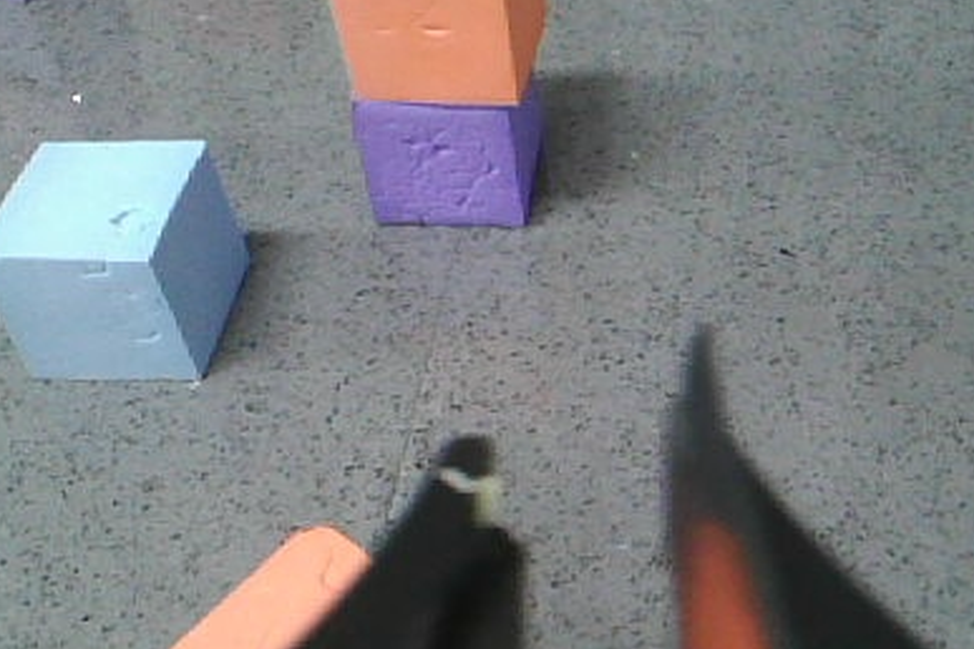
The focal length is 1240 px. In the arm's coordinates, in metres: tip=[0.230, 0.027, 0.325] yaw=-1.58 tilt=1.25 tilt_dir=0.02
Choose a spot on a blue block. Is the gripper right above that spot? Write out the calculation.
Blue block: at (109, 260)
Spot straight below the gripper: below the image
Gap right in the image ≈ -0.167 m
Gap up in the image ≈ 0.222 m
Image right, in the arm's axes = (cos(yaw), sin(yaw)) = (cos(-1.58), sin(-1.58)) = (-0.009, -1.000)
Image up, in the arm's axes = (-sin(yaw), cos(yaw)) = (1.000, -0.009)
Move = gap right × image right + gap up × image up = -0.167 × (-0.009, -1.000) + 0.222 × (1.000, -0.009) = (0.224, 0.165) m
Target = tip + move = (0.230, 0.027) + (0.224, 0.165) = (0.454, 0.192) m
Distance to move = √(0.224² + 0.165²) = 0.278 m
Lined up (within 0.02 m)? 0.278 ≥ 0.02, so no
